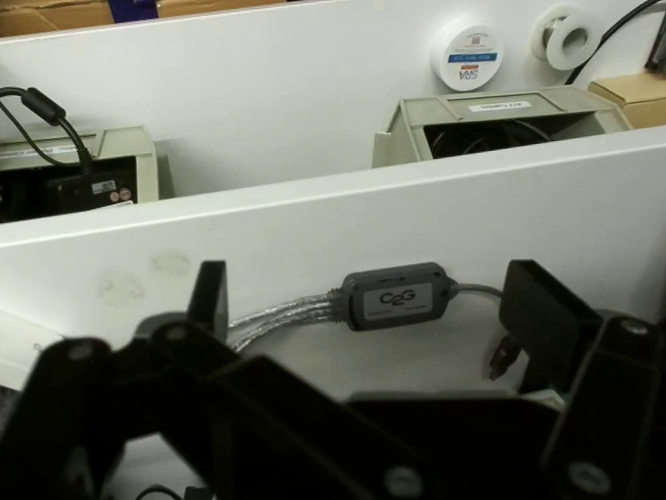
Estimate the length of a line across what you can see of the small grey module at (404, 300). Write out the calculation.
True size ≈ 3.6 cm
Edges: (364, 306), (433, 296)
Size in the image = sqrt((433 - 364)^2 + (306 - 296)^2) = 70 px
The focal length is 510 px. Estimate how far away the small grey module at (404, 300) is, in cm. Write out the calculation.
Depth = focal length * true size / size in the image = 510 * 3.6 / 70 = 26.2 cm
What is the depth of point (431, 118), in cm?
51.8
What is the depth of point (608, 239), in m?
0.26
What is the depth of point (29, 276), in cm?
23.0
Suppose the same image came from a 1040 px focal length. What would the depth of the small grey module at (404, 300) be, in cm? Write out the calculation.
Depth = focal length * true size / size in the image = 1040 * 3.6 / 70 = 53.5 cm
